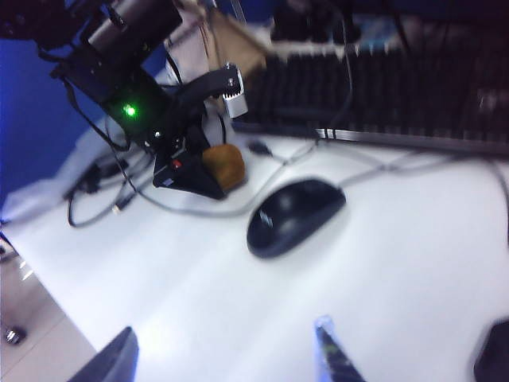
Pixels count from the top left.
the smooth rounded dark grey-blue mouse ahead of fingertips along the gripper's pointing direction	21.4 centimetres.
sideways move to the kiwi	Left by 3.8 centimetres.
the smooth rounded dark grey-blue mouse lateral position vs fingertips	Right by 4.0 centimetres.
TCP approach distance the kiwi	30.3 centimetres.
